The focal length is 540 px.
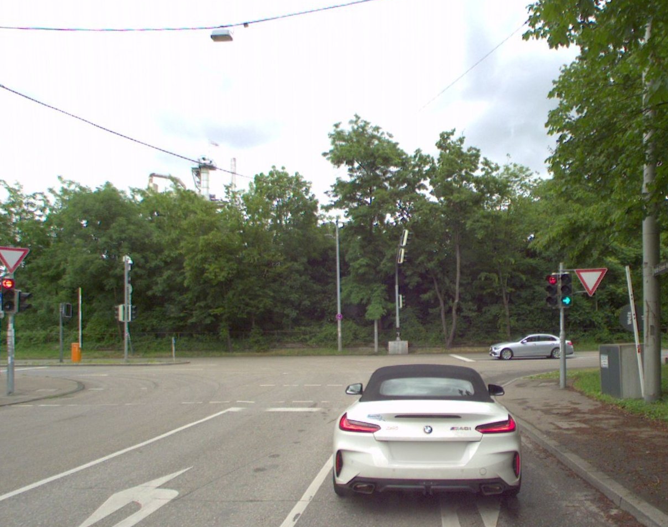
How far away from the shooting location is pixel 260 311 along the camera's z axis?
40208 mm

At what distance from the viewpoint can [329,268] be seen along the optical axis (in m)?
46.2

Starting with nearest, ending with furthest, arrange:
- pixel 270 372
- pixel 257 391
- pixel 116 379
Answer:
pixel 257 391
pixel 116 379
pixel 270 372

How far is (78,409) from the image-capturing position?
13120 mm

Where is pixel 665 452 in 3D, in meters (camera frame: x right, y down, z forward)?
(4.13, 2.29, 5.96)

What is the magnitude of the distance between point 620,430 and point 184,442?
22.3 ft

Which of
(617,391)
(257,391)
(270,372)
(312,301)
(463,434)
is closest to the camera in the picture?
(463,434)

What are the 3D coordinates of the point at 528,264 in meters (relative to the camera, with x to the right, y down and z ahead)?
(15.17, 0.02, 40.48)

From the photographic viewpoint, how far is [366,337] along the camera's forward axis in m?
40.8

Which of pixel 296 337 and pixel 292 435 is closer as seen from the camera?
pixel 292 435

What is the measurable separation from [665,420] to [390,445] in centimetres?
637

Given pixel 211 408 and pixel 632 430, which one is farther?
pixel 211 408

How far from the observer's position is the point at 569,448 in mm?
6420

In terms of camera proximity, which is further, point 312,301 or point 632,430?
point 312,301

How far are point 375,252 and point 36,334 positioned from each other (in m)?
26.9

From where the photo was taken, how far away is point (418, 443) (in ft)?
14.9

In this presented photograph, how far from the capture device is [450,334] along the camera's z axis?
39181mm

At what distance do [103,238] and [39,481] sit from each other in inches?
1485

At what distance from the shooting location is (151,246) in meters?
45.9

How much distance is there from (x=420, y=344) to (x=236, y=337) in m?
14.7

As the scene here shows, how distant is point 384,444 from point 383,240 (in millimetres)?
37043

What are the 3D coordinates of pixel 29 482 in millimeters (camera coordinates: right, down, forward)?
(-3298, 2395, 6139)

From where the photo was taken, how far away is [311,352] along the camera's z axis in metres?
39.8
